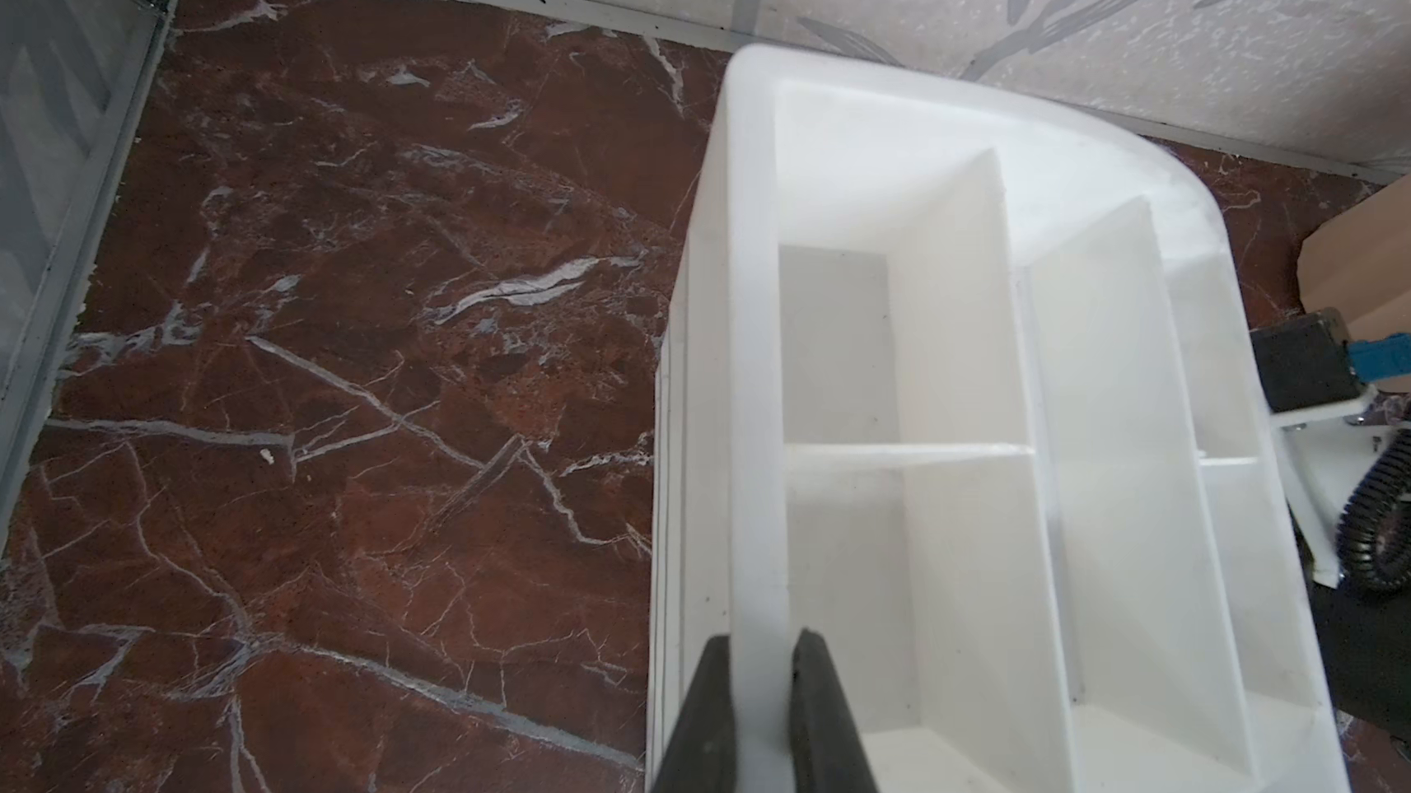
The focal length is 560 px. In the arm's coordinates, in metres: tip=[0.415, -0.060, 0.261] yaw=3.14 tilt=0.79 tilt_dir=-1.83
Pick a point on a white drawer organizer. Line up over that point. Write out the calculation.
White drawer organizer: at (997, 388)
Where the gripper would land: (767, 662)
Gap right in the image ≈ 0.051 m
Gap up in the image ≈ 0.048 m
Image right, in the arm's axes = (cos(yaw), sin(yaw)) = (cos(3.14), sin(3.14)) = (-1.000, 0.002)
Image up, in the arm's axes = (-sin(yaw), cos(yaw)) = (-0.002, -1.000)
Move = gap right × image right + gap up × image up = 0.051 × (-1.000, 0.002) + 0.048 × (-0.002, -1.000) = (-0.051, -0.048) m
Target = tip + move = (0.415, -0.060) + (-0.051, -0.048) = (0.364, -0.108) m
Length of the move = √((-0.051)² + (-0.048)²) = 0.070 m
Lined up before moving (within 0.02 m)? 0.070 ≥ 0.02, so no
